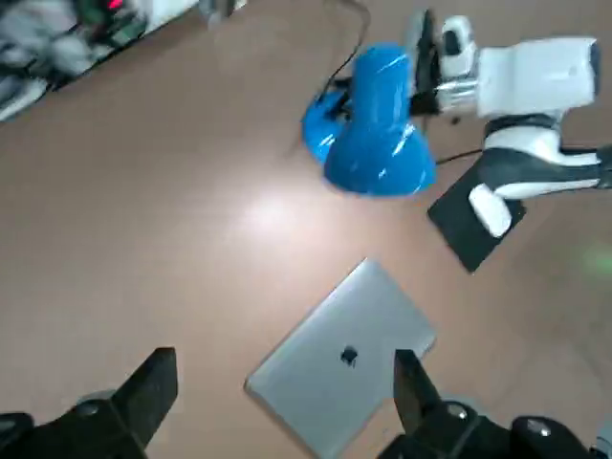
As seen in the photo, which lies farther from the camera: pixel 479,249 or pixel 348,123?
pixel 479,249
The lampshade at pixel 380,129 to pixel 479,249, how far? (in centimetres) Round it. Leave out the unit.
51
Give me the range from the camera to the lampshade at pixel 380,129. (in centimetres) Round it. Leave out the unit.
35
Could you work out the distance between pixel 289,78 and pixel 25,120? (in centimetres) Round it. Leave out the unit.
40
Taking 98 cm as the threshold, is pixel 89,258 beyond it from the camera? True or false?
False.
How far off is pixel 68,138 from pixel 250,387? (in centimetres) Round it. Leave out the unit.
47
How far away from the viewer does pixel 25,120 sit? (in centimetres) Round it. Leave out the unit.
52
